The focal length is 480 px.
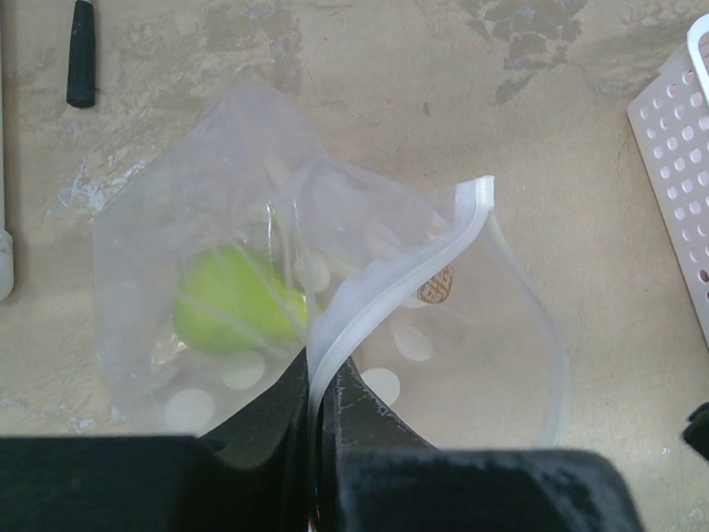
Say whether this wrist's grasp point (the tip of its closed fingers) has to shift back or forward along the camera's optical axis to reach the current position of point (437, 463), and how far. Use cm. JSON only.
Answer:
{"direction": "back", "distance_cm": 11.5}

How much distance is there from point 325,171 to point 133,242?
146 millimetres

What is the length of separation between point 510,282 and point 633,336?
0.305 feet

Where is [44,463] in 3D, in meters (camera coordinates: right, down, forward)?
(-0.021, 0.013, 0.031)

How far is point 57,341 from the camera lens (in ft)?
1.08

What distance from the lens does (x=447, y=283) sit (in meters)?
0.34

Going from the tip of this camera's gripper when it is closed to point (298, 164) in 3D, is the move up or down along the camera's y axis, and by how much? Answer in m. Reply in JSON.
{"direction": "up", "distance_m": 0.099}

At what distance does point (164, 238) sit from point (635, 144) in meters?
0.35

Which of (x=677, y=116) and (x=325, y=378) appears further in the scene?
(x=677, y=116)

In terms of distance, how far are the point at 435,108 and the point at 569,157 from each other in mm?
105

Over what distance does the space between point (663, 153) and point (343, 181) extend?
8.65 inches

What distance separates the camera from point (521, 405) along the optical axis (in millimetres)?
324

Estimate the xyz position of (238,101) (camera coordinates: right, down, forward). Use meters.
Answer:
(-0.086, -0.122, 0.354)

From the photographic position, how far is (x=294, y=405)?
0.299ft

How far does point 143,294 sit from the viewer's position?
331 millimetres

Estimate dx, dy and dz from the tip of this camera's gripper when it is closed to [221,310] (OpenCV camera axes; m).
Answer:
(-0.082, 0.005, 0.175)

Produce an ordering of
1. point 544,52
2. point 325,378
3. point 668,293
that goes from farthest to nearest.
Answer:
1. point 544,52
2. point 668,293
3. point 325,378

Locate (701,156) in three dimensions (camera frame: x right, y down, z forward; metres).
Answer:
(0.209, -0.066, 0.285)

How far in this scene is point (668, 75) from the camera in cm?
29.4

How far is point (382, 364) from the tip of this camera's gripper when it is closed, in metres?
0.19

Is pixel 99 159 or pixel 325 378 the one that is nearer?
pixel 325 378

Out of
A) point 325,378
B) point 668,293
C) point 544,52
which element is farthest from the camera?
point 544,52

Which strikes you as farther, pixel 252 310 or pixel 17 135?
pixel 17 135

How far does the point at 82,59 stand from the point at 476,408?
0.38m

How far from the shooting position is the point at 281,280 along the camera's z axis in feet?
1.08

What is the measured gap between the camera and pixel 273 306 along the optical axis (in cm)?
32.2

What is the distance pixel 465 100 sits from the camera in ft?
1.17
